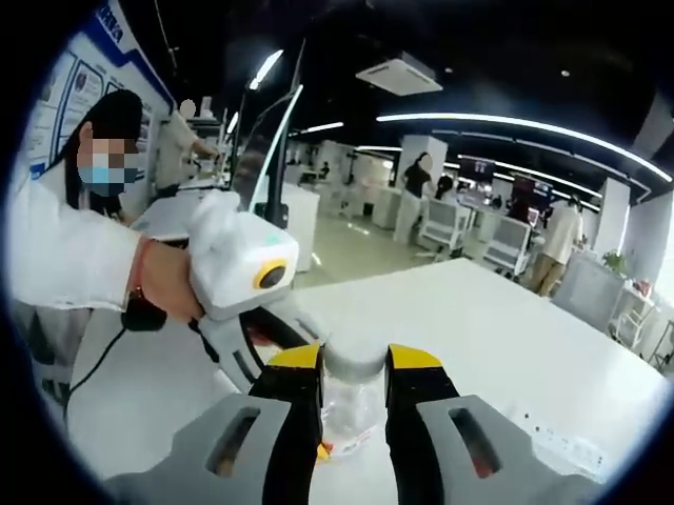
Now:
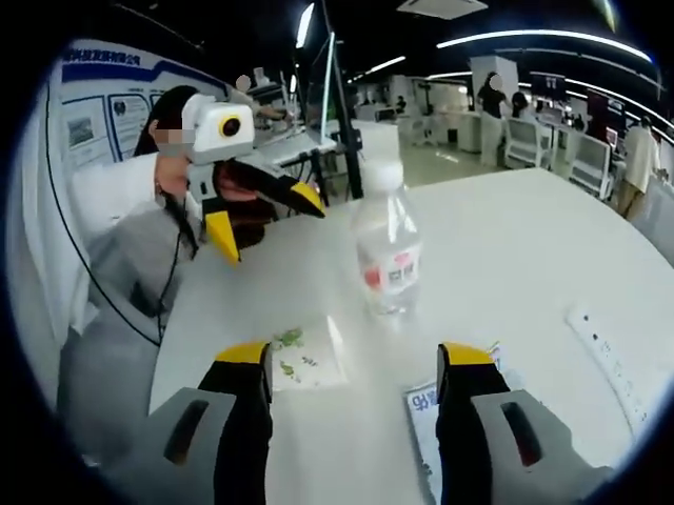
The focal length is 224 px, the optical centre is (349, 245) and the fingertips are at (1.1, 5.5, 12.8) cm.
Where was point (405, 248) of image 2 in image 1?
[367, 429]
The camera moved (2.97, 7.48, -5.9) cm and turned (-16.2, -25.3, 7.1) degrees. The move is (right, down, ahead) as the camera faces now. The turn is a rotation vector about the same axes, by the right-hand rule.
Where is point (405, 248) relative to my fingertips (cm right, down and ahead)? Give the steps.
Match in image 1: (367, 429)
Lens distortion: too large to triangulate
Estimated depth: about 17.1 cm
Right of the camera = (x - centre x) * depth / focal length = (405 - 349) * 17.1 / 224 = 4.3 cm
Down from the camera = (y - centre y) * depth / focal length = (248 - 245) * 17.1 / 224 = 0.2 cm
Offset = (right, down, depth) - fingertips = (4.3, 0.2, 17.1) - (1.1, 5.5, 12.8) = (3.2, -5.3, 4.3) cm
If I closed now, would that point be between the fingertips? no
